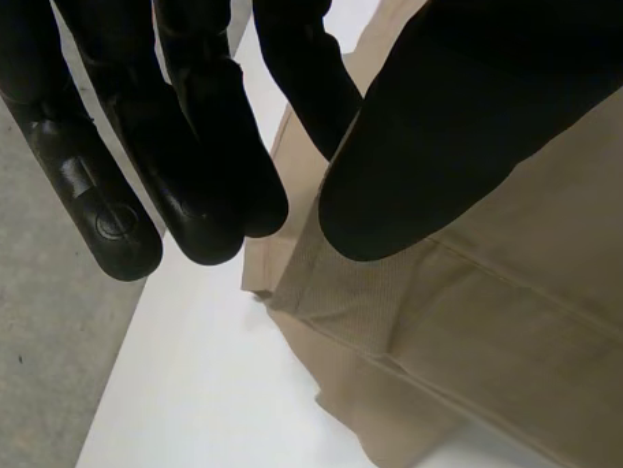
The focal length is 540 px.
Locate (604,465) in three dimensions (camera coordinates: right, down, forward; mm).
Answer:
(88, 70, 163)

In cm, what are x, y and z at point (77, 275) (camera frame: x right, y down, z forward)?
(-26.8, 4.8, 59.3)

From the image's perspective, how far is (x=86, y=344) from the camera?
594 millimetres

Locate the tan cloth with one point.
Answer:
[570, 322]

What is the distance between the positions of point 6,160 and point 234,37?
1.093 ft

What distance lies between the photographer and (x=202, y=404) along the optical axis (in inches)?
15.06

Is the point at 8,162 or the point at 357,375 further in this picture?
the point at 8,162

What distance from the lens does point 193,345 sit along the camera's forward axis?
0.439m

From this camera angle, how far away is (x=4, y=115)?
0.563 metres

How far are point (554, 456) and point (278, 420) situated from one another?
0.166 m

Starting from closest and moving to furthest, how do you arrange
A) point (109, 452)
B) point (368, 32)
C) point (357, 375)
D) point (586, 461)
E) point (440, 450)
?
point (586, 461), point (440, 450), point (357, 375), point (368, 32), point (109, 452)

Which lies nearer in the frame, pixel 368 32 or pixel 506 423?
pixel 506 423

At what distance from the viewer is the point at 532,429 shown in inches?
7.03

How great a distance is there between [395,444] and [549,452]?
2.79 inches

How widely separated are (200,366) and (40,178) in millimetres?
317

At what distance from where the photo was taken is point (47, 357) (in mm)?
568

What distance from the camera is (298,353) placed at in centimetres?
31.3

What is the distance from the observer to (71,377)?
58.2cm
